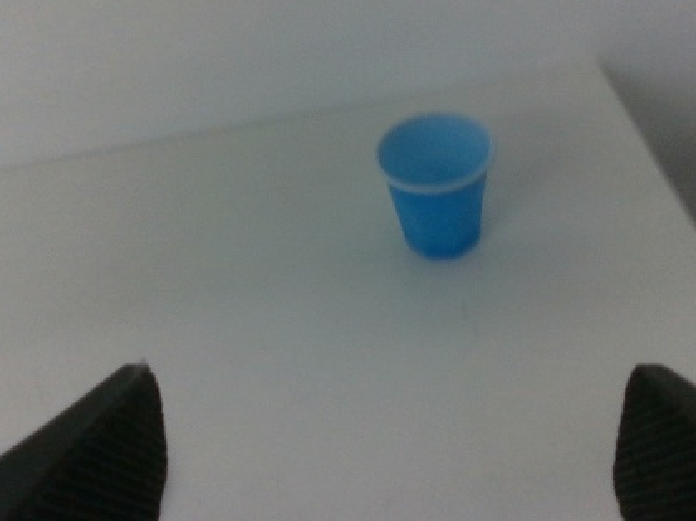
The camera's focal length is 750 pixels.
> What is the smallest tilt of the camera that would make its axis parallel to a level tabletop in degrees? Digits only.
46
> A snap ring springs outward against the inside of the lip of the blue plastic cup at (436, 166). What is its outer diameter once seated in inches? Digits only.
2.4
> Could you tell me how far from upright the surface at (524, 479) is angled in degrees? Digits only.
90
